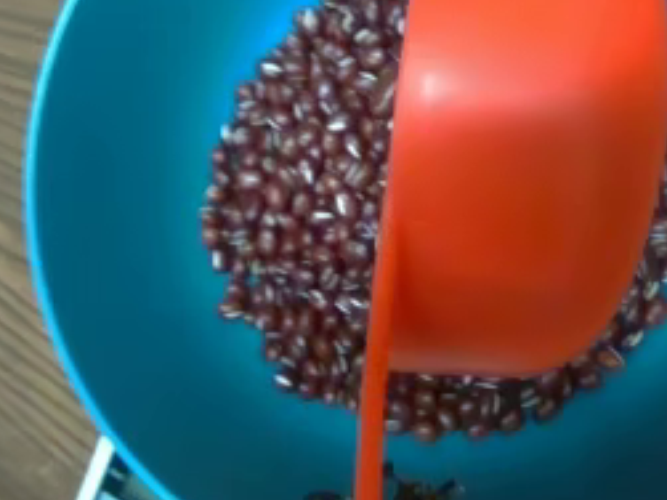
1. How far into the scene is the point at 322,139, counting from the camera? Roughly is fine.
~219 mm.
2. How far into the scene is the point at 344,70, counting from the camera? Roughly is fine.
~220 mm.
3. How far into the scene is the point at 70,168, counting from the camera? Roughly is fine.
~198 mm.
